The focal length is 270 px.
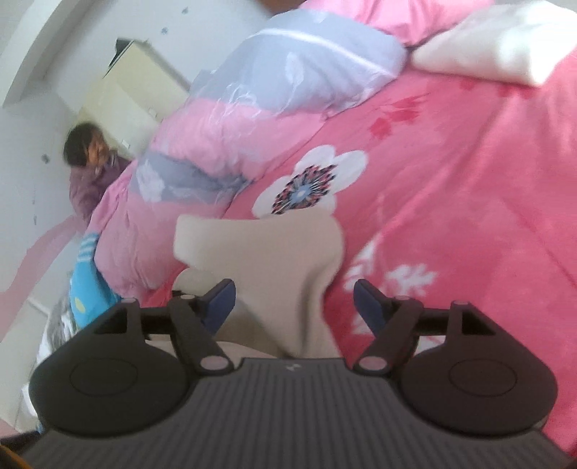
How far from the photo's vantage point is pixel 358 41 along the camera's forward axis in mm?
406

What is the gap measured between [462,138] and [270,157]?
15.18 inches

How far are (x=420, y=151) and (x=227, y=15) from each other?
102.29 inches

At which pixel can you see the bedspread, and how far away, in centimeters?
(451,180), 22.7 centimeters

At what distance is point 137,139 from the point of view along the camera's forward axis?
6.452 ft

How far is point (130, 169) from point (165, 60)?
79.47 inches

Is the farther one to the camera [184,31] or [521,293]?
[184,31]

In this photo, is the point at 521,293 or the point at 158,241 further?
the point at 158,241

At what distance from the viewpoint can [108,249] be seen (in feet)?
1.925

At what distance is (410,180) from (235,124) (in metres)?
0.351

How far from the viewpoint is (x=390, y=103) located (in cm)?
43.6

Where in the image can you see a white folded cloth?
[505,40]

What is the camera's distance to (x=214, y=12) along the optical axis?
1.879 meters

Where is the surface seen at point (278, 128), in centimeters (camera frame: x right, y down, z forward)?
(-3.1, -19.0, 50.7)

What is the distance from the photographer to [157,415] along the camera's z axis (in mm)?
39

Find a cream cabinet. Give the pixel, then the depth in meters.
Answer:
(133, 90), 1.783 meters

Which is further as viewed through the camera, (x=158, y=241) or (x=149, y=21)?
(x=149, y=21)

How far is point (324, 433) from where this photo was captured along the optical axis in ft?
0.125

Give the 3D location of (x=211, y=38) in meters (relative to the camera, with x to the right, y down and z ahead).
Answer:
(-0.782, -1.750, 2.010)

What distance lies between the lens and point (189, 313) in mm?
80
